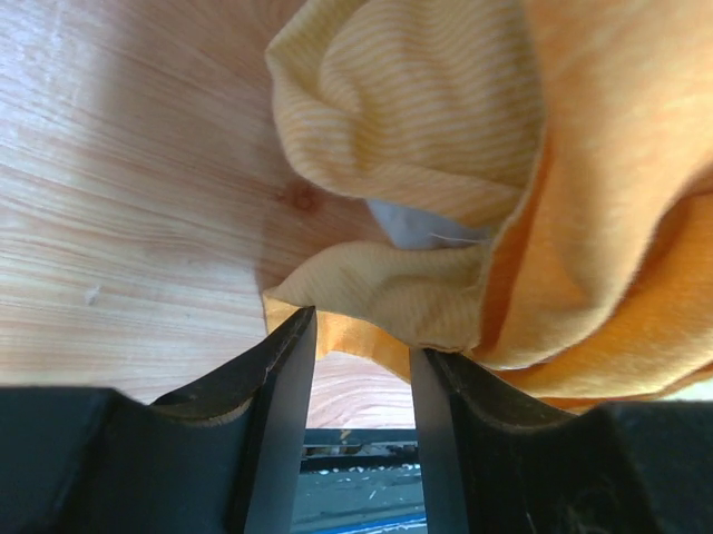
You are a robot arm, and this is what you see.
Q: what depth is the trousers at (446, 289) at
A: about 11.5 cm
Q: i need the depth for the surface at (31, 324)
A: about 13.8 cm
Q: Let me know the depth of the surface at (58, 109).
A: about 11.1 cm
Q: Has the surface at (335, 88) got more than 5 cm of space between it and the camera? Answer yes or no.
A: yes
